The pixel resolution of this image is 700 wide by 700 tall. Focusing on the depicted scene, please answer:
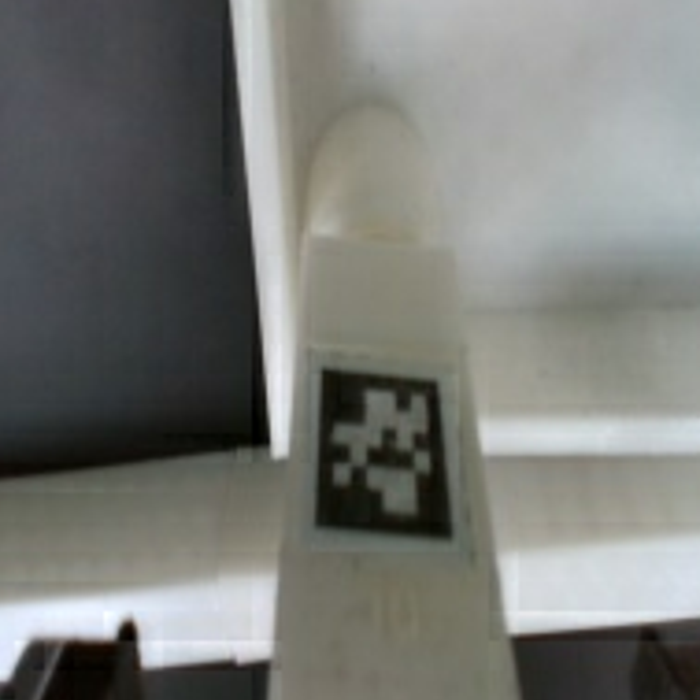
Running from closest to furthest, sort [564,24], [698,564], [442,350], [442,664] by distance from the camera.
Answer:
[442,664] → [442,350] → [564,24] → [698,564]

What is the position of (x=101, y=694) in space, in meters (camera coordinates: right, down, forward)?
(-0.031, 0.024, 0.073)

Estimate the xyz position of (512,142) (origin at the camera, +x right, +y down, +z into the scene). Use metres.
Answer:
(0.041, -0.029, 0.147)

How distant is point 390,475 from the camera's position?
8.9cm

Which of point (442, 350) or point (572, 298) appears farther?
point (572, 298)

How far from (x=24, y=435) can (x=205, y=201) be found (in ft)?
0.262

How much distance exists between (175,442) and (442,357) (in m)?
0.111

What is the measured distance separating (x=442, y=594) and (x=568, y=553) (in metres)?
0.093

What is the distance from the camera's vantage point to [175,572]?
0.548ft

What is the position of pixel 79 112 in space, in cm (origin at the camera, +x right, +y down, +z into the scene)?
(-6.8, -3.3, 14.7)

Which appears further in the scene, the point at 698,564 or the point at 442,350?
the point at 698,564

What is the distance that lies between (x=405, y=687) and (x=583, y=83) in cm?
10.2

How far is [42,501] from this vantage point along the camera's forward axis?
18.5 cm

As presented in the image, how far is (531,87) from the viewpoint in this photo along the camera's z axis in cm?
14.1

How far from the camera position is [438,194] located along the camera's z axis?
0.486 feet

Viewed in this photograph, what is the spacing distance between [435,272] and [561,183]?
2.18 inches

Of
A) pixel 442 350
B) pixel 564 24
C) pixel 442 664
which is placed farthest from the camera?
pixel 564 24

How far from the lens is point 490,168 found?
0.149 meters

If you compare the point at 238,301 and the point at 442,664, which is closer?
the point at 442,664

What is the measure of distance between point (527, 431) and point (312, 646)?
85mm

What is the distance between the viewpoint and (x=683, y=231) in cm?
15.5

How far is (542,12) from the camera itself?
0.135 meters

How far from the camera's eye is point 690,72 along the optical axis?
0.460 feet
